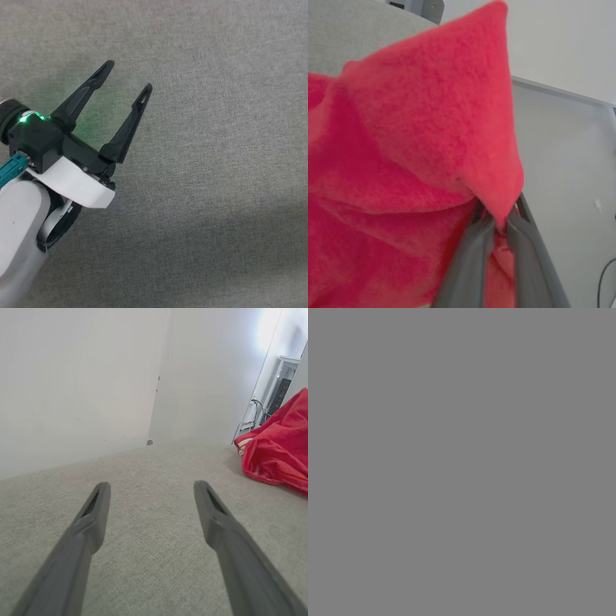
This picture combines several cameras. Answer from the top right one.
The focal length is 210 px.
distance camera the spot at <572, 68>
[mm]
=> It's 675 millimeters away.
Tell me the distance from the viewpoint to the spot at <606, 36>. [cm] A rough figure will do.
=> I'd estimate 56 centimeters.
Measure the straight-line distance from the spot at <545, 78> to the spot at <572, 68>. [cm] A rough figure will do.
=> My estimate is 9 centimeters.
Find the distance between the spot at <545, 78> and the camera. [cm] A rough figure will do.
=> It's roughly 72 centimeters from the lens.
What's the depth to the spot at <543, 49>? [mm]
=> Close to 606 millimeters.
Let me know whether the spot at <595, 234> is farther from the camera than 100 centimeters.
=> no
